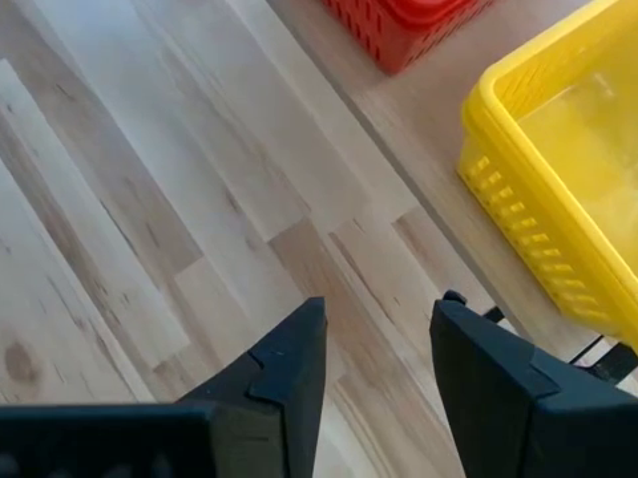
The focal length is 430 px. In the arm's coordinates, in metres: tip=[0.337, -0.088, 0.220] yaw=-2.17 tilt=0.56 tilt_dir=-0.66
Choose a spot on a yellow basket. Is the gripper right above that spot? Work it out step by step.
Yellow basket: at (608, 165)
Where the gripper would land: (341, 324)
Offset right in the picture ≈ 0.122 m
Offset up in the picture ≈ 0.073 m
Picture right, in the arm's axes = (cos(yaw), sin(yaw)) = (cos(-2.17), sin(-2.17)) = (-0.564, -0.826)
Picture up, in the arm's axes = (-sin(yaw), cos(yaw)) = (0.826, -0.564)
Move = offset right * picture right + offset up * picture up = 0.122 * (-0.564, -0.826) + 0.073 * (0.826, -0.564) = (-0.009, -0.142) m
New position = tip + move = (0.337, -0.088) + (-0.009, -0.142) = (0.328, -0.230) m
Distance to move = sqrt((-0.009)^2 + (-0.142)^2) = 0.142 m
Lined up (within 0.02 m)? 0.142 >= 0.02, so no
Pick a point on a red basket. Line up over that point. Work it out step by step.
Red basket: at (399, 27)
Where the gripper would land: (341, 324)
Offset right in the picture ≈ 0.012 m
Offset up in the picture ≈ 0.103 m
Picture right, in the arm's axes = (cos(yaw), sin(yaw)) = (cos(-2.17), sin(-2.17)) = (-0.564, -0.826)
Picture up, in the arm's axes = (-sin(yaw), cos(yaw)) = (0.826, -0.564)
Move = offset right * picture right + offset up * picture up = 0.012 * (-0.564, -0.826) + 0.103 * (0.826, -0.564) = (0.078, -0.068) m
New position = tip + move = (0.337, -0.088) + (0.078, -0.068) = (0.415, -0.156) m
Distance to move = sqrt(0.078^2 + (-0.068)^2) = 0.103 m
Lined up already (within 0.02 m)? 0.103 >= 0.02, so no
